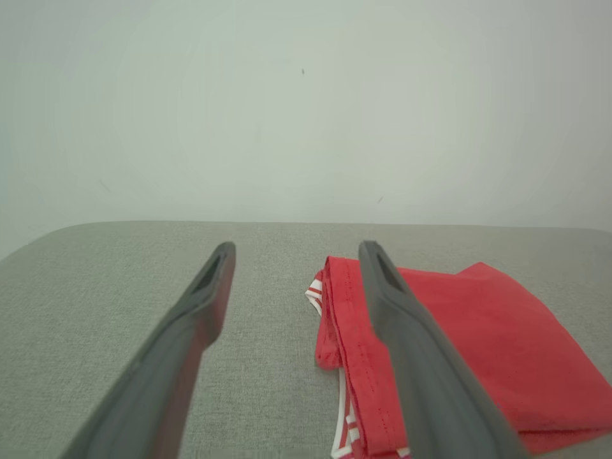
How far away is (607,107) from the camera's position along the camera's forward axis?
64.7 cm

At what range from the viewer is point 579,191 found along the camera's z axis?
716mm

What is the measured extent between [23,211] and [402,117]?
2.700 feet

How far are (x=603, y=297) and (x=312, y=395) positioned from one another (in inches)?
14.54

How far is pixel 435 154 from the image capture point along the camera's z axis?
0.656 meters

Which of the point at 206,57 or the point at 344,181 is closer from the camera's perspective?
the point at 206,57

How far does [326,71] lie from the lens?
58.1 centimetres

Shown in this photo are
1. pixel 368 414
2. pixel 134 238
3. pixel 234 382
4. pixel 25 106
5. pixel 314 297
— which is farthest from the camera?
pixel 25 106

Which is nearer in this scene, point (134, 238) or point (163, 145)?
point (134, 238)

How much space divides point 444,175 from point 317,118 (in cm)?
29.9

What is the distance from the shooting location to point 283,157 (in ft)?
2.077

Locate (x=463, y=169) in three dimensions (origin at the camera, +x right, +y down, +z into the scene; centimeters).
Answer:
(33.6, -12.8, 67.4)

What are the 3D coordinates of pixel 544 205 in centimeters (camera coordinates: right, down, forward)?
(55.2, -5.5, 72.1)

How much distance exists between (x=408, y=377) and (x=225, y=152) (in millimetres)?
611

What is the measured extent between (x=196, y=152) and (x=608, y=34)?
0.836m

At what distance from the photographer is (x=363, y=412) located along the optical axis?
19.0cm

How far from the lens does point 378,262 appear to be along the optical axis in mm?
98

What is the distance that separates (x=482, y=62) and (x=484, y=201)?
28.3 cm

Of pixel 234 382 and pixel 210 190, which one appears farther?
pixel 210 190

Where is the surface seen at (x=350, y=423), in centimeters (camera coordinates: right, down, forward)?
(3.0, 12.8, 19.7)

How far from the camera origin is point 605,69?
61.8cm

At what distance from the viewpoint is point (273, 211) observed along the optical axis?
674 mm

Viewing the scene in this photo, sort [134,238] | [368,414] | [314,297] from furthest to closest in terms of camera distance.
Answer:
1. [134,238]
2. [314,297]
3. [368,414]
